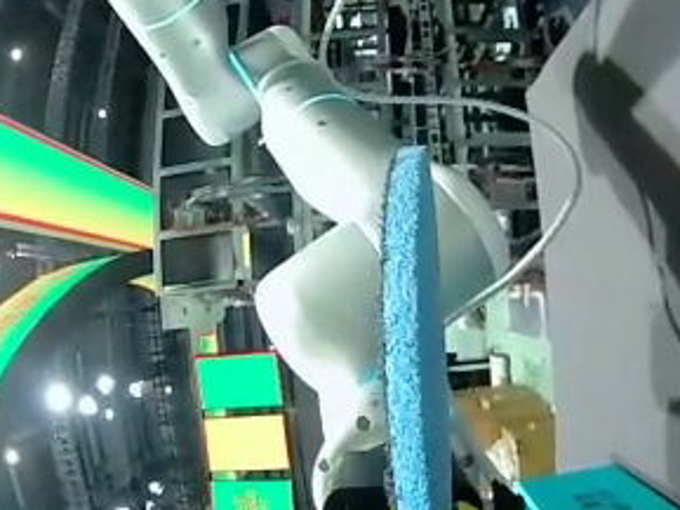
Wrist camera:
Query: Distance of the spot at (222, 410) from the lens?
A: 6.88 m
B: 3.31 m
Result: A
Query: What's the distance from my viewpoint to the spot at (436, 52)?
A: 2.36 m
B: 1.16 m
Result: A
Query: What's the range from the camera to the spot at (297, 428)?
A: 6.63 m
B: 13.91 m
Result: A
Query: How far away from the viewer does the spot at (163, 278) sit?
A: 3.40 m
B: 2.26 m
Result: B
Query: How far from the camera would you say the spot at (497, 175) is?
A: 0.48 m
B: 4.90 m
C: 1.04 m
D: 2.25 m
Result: D
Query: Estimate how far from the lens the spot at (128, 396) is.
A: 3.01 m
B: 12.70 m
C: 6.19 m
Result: C
